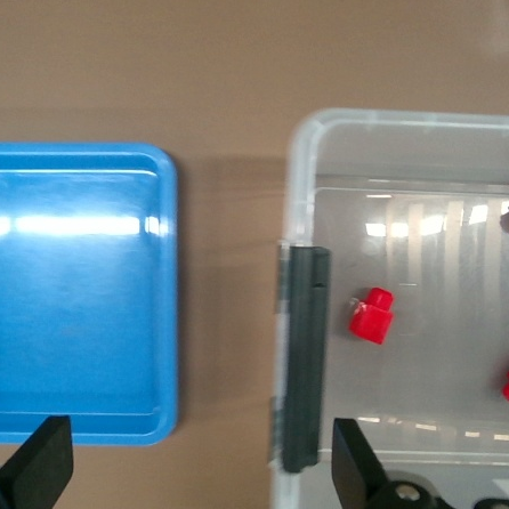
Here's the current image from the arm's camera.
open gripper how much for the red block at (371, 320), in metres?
0.039 metres

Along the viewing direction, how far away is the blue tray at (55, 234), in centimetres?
50.1 centimetres

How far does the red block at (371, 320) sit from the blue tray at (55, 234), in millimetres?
363 millimetres

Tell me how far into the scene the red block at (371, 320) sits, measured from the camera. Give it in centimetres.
47.2 centimetres

